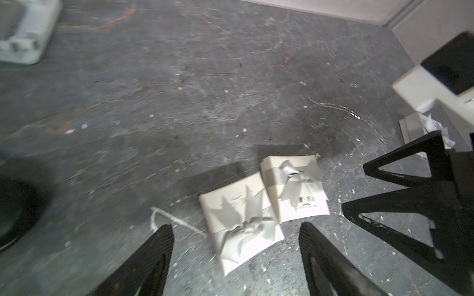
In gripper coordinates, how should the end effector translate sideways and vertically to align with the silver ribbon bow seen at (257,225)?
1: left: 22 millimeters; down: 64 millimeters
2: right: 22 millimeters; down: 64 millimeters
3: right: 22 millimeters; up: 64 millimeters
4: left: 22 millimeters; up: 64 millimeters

2

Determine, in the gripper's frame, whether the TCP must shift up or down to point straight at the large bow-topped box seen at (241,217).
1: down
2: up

1

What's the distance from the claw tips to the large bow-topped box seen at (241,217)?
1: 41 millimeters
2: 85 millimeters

2

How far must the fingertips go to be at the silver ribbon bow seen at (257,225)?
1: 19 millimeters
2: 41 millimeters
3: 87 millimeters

3

